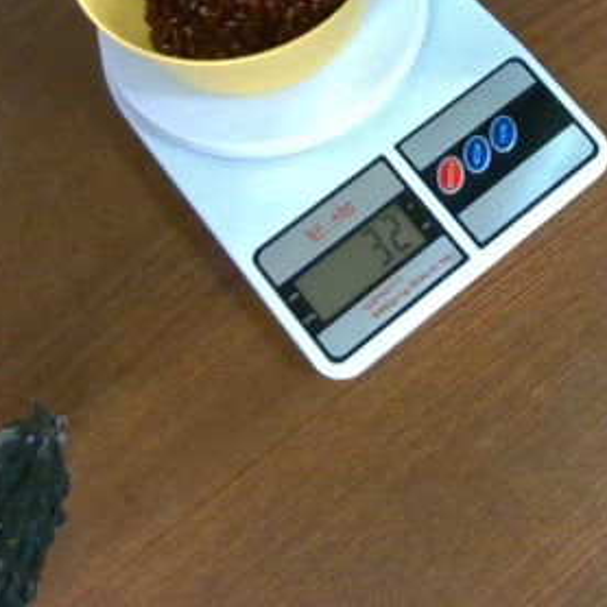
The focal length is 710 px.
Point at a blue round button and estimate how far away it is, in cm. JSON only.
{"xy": [503, 125], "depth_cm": 29.9}
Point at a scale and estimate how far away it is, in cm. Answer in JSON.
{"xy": [367, 180], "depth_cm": 29.1}
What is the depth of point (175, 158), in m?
0.296
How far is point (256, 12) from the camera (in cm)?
29.0
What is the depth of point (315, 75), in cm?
28.4
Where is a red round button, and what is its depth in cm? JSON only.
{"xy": [450, 169], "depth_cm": 29.4}
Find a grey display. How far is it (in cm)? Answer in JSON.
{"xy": [372, 254], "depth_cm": 28.5}
